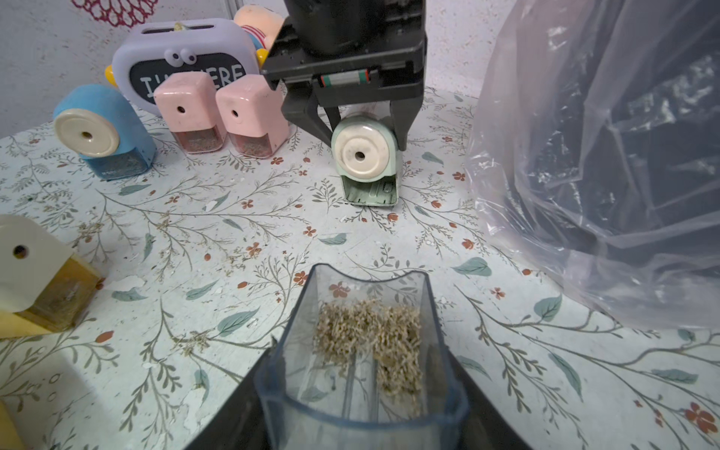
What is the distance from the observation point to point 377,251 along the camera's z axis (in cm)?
24.3

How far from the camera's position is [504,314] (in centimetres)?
20.3

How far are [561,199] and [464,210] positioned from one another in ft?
0.336

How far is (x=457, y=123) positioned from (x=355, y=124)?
10.54 inches

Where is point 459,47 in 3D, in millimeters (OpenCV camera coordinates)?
(194, -307, 478)

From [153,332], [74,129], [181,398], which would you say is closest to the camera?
[181,398]

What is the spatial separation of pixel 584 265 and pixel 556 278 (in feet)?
0.108

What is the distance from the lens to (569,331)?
0.194 m

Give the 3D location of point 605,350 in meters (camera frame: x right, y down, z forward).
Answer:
(0.184, 0.089, 0.185)

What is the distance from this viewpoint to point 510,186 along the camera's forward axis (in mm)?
225

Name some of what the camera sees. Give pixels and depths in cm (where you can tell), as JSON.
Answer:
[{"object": "blue sharpener", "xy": [104, 132], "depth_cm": 27.2}, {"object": "purple box", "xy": [183, 59], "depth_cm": 36.4}, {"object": "clear tray", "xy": [362, 295]}, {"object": "mint-green pencil sharpener", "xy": [365, 155], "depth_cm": 21.8}]

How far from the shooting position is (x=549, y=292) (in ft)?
0.707

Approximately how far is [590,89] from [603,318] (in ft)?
0.546

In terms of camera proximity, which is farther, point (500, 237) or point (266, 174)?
point (266, 174)

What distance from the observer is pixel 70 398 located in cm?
16.7

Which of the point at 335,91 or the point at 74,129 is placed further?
the point at 74,129

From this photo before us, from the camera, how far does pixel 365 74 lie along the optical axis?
0.162m

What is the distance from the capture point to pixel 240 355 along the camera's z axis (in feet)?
0.600
